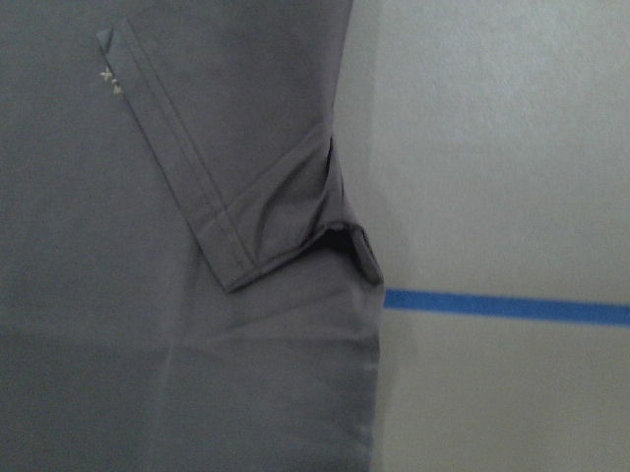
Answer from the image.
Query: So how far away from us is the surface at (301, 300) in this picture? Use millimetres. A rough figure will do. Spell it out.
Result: Two hundred thirty-two millimetres
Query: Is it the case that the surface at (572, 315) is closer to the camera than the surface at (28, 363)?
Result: Yes
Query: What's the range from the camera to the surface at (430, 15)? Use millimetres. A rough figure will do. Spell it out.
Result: Two hundred thirty-five millimetres
